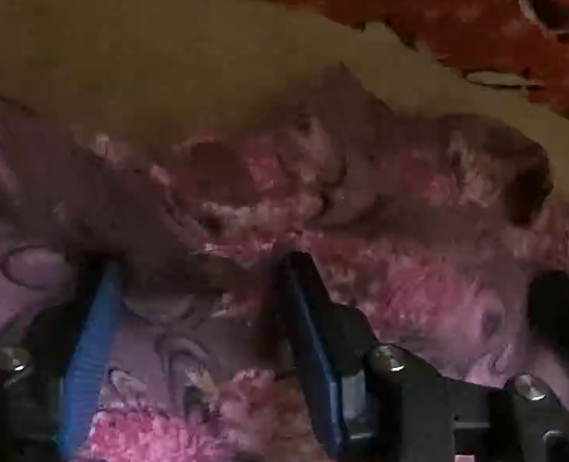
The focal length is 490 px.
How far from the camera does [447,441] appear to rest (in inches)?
2.74

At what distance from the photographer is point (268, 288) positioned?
0.127m

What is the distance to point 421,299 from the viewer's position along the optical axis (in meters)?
0.141

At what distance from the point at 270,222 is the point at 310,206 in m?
0.014

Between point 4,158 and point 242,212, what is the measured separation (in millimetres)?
64

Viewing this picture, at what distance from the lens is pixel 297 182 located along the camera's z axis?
139 millimetres

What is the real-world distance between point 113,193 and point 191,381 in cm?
5.1

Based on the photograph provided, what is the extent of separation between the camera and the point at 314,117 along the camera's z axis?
15.0cm

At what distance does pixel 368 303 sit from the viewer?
0.445ft

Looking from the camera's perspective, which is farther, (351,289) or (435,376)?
(351,289)

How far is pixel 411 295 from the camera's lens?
141mm

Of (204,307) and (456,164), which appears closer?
(204,307)

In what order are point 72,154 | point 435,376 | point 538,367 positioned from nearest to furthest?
1. point 435,376
2. point 72,154
3. point 538,367

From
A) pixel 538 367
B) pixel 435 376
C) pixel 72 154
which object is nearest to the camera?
pixel 435 376

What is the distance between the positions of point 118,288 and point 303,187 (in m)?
0.059

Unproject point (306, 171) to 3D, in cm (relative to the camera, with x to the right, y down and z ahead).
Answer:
(0.7, -1.7, 14.1)

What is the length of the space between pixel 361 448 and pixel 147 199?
7.9 centimetres

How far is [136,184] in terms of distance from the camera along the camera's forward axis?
0.394 feet

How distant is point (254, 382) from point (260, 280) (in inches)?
1.06

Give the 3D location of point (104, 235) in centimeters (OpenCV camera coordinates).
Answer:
(-4.3, 0.2, 11.2)

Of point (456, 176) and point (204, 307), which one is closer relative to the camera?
point (204, 307)

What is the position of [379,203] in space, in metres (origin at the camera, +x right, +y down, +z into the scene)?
(0.029, -0.008, 0.148)

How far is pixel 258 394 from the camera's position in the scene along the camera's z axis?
0.117 metres
